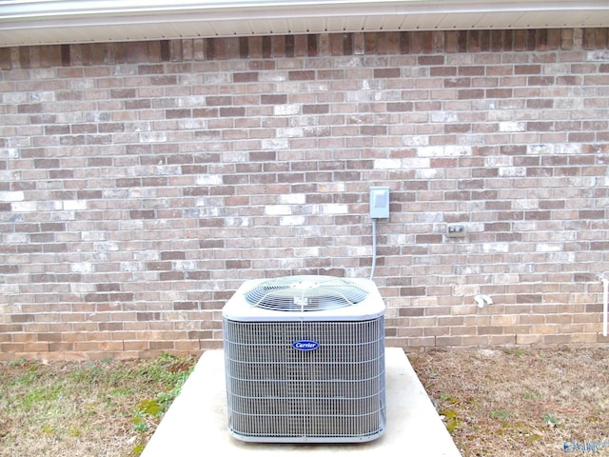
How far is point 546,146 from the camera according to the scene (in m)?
3.11

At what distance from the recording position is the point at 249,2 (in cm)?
266

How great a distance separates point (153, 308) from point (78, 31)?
204 cm

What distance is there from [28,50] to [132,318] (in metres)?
2.14

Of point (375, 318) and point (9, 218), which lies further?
point (9, 218)

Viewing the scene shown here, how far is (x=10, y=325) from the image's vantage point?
3338 millimetres

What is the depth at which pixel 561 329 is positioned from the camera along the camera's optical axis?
10.8ft

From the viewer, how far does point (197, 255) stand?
323 cm

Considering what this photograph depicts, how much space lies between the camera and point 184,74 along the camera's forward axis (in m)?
3.10

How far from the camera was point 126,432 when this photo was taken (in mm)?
2432

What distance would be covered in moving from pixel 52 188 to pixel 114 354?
4.48ft

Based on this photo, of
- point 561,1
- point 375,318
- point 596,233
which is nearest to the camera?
point 375,318

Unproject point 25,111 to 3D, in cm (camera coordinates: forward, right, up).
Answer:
(315, -208, 87)

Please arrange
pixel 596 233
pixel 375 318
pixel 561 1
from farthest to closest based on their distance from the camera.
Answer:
1. pixel 596 233
2. pixel 561 1
3. pixel 375 318

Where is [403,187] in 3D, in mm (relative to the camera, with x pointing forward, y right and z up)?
(3146, 740, 308)

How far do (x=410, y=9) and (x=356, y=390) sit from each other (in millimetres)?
2331

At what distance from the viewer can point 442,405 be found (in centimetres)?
263

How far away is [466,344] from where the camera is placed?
330cm

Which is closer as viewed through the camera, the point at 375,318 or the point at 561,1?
the point at 375,318

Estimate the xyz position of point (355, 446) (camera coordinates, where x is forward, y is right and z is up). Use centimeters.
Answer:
(209, 25, -107)

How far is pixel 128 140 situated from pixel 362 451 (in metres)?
2.60

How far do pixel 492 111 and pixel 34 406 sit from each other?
3722 millimetres
